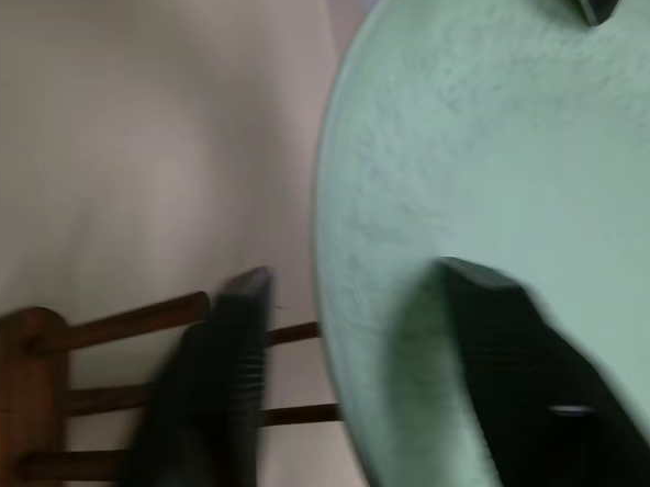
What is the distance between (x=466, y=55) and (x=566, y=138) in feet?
0.139

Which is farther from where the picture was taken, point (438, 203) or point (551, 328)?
point (438, 203)

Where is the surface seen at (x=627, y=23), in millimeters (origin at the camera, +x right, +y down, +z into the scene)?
(98, -72, 144)

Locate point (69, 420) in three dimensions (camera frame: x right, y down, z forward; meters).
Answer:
(-0.090, 0.063, 0.149)

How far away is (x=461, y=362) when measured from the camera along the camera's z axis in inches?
3.43

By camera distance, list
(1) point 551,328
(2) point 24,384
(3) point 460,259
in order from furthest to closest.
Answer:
(2) point 24,384 → (3) point 460,259 → (1) point 551,328

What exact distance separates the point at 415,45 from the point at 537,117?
0.048m

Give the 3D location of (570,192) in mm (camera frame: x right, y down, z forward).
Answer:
(73, -15, 131)

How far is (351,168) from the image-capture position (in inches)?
3.84

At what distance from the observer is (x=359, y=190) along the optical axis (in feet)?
0.323

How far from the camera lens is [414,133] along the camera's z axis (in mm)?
112

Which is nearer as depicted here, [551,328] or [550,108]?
[551,328]

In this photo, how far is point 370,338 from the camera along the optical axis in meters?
0.093

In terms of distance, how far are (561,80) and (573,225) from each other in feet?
0.154

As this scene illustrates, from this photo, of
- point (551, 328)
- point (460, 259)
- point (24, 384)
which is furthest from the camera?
point (24, 384)

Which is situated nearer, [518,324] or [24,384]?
[518,324]

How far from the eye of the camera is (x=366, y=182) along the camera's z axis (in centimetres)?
10.0

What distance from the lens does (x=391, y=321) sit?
97 millimetres

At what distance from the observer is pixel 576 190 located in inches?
5.18

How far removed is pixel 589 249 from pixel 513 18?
7.1 centimetres

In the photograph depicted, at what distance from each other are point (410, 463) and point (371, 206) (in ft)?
0.182

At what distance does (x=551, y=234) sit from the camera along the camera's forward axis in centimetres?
12.4
